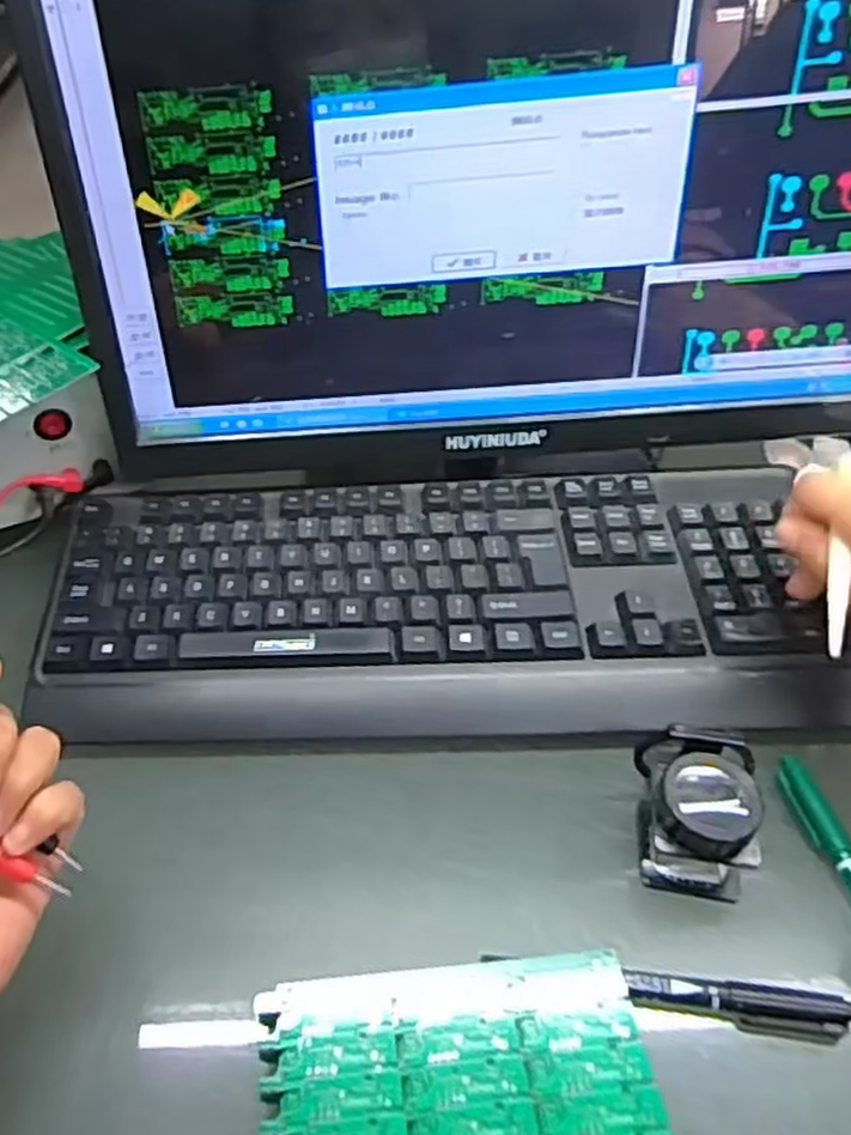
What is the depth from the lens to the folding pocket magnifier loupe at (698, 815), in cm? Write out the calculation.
Opposite edges: (699, 734), (699, 898)
Physical size across the view ~ 7.2 cm
Size in the image = 898 - 734 = 164 px
Focal length ~ 860 px
Distance from the camera = focal length * physical size / size in the image = 860 * 7.2 / 164 = 37.8 cm
